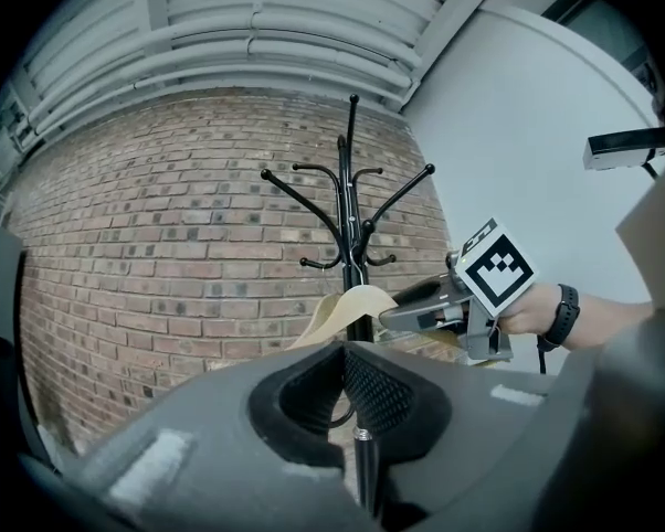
Between the spot at pixel (401,219) and the spot at pixel (299,188), the one more in the foreground is the spot at pixel (299,188).
The distance between the camera and the spot at pixel (301,311) comes out to 480 mm.
The depth at the spot at pixel (289,289) is 484 mm.
Looking through the camera, the spot at pixel (231,241) is about 463 mm away.
